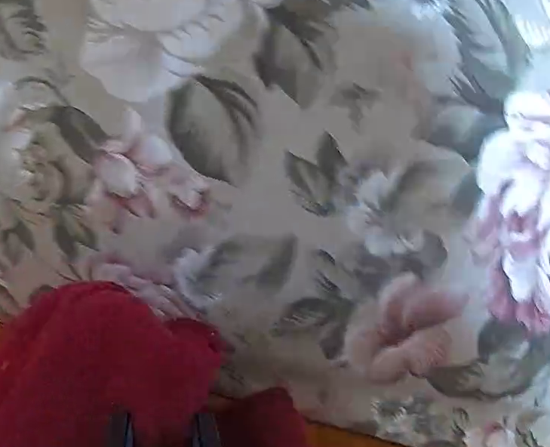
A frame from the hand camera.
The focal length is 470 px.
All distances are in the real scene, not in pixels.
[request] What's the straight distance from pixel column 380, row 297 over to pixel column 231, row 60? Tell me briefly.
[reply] Just about 12.9 cm.
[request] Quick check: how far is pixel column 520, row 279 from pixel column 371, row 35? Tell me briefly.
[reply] Roughly 13.1 cm in a straight line.
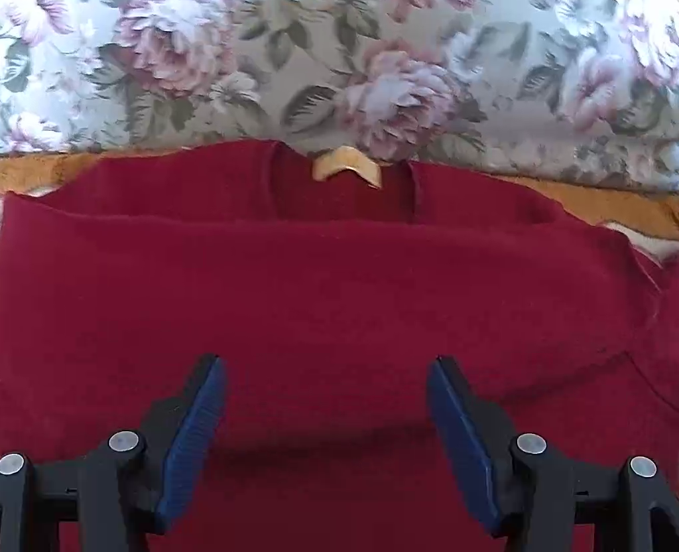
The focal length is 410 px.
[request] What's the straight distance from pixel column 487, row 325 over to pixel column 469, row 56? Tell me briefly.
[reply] Just about 17.4 cm.
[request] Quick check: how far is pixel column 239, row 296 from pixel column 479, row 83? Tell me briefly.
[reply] Roughly 20.8 cm in a straight line.
